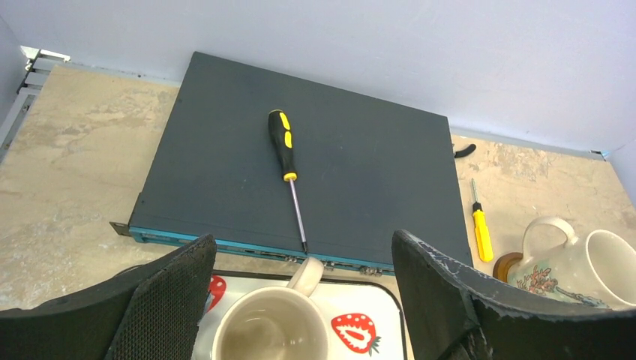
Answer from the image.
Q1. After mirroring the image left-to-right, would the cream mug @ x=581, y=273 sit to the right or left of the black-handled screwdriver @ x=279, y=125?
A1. Left.

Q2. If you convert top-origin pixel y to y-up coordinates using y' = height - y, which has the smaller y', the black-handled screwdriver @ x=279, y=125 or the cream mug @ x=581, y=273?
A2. The cream mug.

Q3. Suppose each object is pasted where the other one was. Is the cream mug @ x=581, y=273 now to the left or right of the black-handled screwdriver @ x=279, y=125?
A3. Left.

